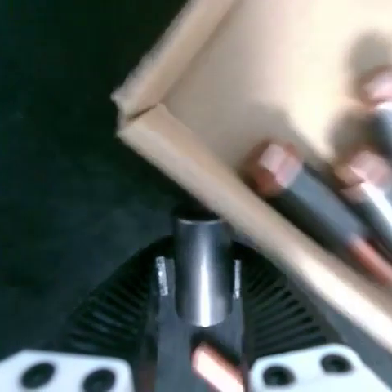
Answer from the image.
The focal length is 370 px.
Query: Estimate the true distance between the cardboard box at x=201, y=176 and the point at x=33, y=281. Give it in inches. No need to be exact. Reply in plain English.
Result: As the crow flies, the cardboard box at x=201, y=176 to the point at x=33, y=281 is 4 in.
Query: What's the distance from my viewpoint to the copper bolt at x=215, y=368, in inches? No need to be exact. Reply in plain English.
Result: Seen from the camera, the copper bolt at x=215, y=368 lies at a depth of 7 in.
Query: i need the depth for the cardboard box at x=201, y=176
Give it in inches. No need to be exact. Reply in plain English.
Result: From where the picture was taken, the cardboard box at x=201, y=176 is about 4 in away.
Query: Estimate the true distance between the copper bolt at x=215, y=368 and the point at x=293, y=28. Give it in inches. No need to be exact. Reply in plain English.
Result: The segment joining the copper bolt at x=215, y=368 and the point at x=293, y=28 has a length of 6 in.
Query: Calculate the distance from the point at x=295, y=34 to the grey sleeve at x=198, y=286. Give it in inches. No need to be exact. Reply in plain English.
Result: The Euclidean distance from the point at x=295, y=34 to the grey sleeve at x=198, y=286 measures 4 in.
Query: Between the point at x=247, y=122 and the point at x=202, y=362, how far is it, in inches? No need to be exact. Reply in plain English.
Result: The real-world distance between the point at x=202, y=362 and the point at x=247, y=122 is approximately 4 in.
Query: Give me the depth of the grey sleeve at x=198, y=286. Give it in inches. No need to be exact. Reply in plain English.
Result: Judging by eye, the grey sleeve at x=198, y=286 is 5 in from the camera.
